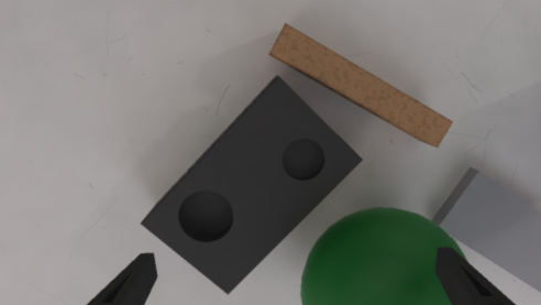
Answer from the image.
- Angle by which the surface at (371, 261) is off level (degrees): 50 degrees
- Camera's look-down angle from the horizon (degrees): 80 degrees
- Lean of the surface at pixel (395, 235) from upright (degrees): 26 degrees
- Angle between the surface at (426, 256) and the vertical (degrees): 40 degrees
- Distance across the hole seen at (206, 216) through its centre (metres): 0.02 metres
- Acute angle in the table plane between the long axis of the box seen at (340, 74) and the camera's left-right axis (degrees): 28 degrees
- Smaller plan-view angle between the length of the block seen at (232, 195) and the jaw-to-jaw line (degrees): 44 degrees
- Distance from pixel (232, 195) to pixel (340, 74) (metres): 0.06 metres
